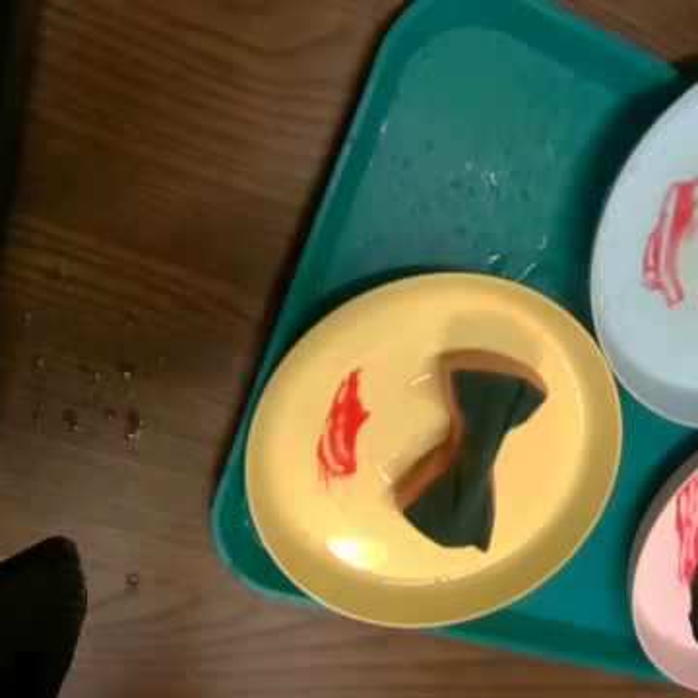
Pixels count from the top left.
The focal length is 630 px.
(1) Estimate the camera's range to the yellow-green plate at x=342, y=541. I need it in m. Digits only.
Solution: 0.326
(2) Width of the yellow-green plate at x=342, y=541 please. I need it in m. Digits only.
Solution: 0.186
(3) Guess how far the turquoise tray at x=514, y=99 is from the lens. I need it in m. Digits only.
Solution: 0.284
